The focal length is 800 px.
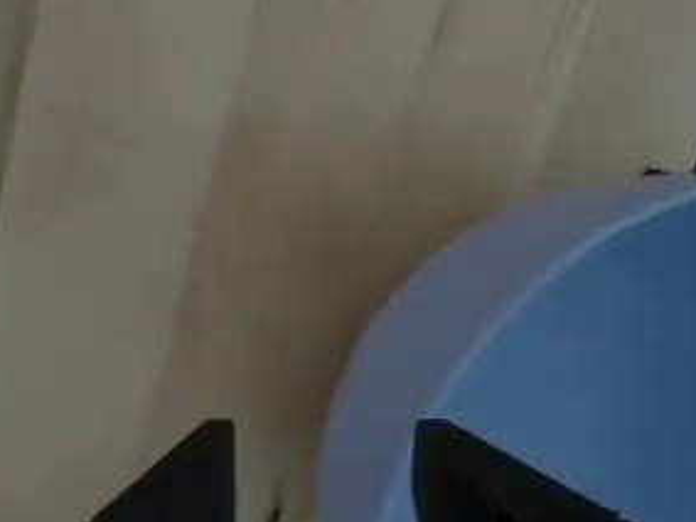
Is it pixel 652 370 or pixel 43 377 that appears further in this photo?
pixel 652 370

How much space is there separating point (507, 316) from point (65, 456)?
0.118 metres

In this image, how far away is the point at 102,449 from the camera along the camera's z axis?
202 millimetres

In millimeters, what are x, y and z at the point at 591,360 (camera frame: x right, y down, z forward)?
(75, 32, 258)

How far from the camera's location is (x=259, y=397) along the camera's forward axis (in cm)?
22.0

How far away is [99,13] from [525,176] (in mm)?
131

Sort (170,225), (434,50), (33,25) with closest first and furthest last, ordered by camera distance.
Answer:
(33,25)
(170,225)
(434,50)

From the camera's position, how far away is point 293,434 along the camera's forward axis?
0.230 metres

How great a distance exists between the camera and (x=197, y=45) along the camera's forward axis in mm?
188

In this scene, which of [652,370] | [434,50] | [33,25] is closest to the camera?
[33,25]

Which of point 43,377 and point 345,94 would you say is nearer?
point 43,377

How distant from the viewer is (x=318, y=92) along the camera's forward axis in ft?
0.675

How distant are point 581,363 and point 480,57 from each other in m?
0.100

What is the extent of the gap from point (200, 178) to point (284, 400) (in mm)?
69

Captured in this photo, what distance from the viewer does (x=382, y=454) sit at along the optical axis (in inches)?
6.50

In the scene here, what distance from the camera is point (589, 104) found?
249mm

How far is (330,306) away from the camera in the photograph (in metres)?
0.224

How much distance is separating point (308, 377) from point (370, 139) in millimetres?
68

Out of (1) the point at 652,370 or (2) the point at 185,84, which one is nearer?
(2) the point at 185,84

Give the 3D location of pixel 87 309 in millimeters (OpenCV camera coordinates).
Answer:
(-64, 12, 190)

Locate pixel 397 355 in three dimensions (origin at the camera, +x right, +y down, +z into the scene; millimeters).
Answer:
(11, 21, 180)

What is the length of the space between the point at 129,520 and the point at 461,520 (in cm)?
3.8

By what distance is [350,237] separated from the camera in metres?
0.221
